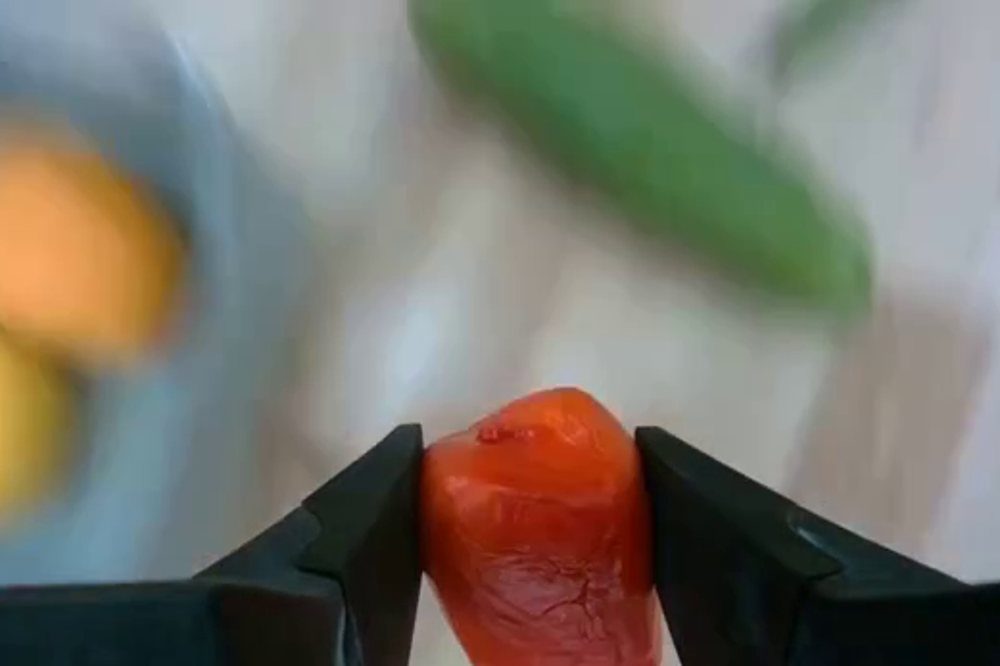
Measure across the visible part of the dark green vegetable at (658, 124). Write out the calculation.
Real span ≈ 4.1 cm
Endpoints: (607, 197), (690, 80)
Span in the image = √((690 − 607)² + (197 − 80)²) = 143 px
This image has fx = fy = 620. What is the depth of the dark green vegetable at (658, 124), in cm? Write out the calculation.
Depth = focal length × real span / span in the image = 620 × 4.1 / 143 = 17.8 cm
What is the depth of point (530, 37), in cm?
17.8
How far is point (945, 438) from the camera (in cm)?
19.6
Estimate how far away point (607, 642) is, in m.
0.097
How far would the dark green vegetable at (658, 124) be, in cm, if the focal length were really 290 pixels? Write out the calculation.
Depth = focal length × real span / span in the image = 290 × 4.1 / 143 = 8.3 cm
